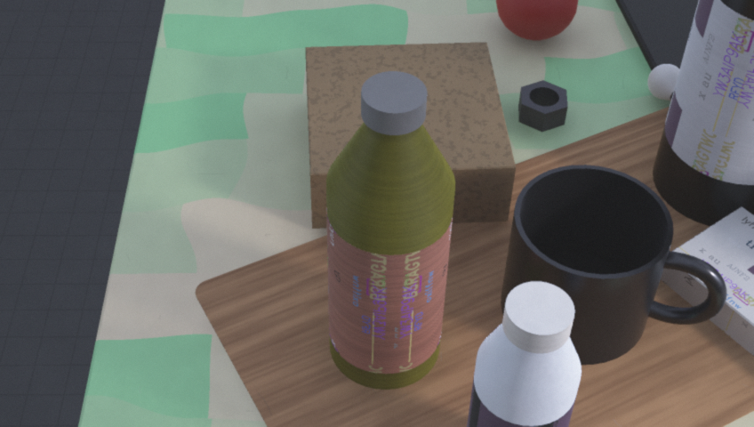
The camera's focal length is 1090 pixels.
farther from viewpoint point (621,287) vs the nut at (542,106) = The nut at (542,106)
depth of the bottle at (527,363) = 48 centimeters
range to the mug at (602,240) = 66 centimeters
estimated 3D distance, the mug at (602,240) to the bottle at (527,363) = 20 centimeters
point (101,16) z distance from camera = 234 centimeters
